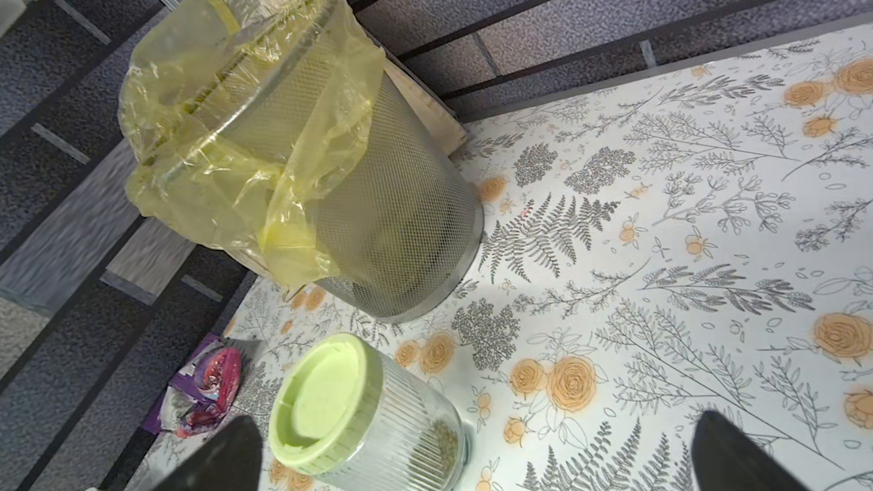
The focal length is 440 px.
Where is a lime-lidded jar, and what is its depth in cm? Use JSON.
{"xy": [367, 430], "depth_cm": 26.8}
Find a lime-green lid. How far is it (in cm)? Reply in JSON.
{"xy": [331, 387], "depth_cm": 29.1}
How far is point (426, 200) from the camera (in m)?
0.437
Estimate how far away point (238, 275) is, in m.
0.778
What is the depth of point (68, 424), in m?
0.588
